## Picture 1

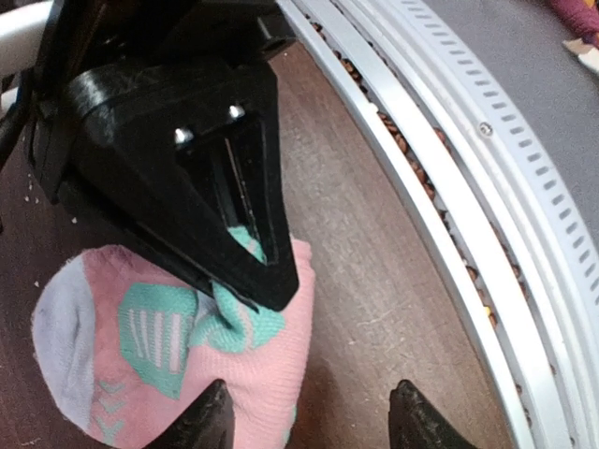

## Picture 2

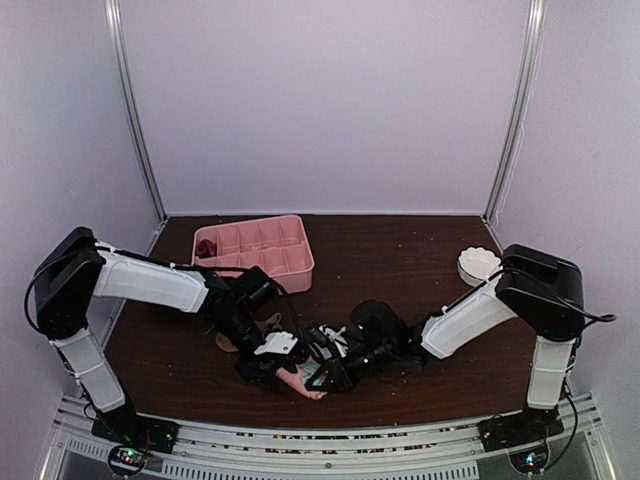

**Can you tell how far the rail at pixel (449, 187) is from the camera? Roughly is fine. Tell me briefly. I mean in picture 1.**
Around 16 cm.

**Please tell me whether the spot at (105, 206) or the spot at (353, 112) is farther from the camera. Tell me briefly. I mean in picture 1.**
The spot at (353, 112).

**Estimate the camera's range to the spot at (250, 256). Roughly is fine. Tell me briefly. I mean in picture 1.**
Maybe 9 cm.

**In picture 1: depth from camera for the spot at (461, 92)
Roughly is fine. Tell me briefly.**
I'd estimate 18 cm.

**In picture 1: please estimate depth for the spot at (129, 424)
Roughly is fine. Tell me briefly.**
Estimated at 11 cm.

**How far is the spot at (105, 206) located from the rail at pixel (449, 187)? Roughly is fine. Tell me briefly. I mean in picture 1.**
Close to 16 cm.

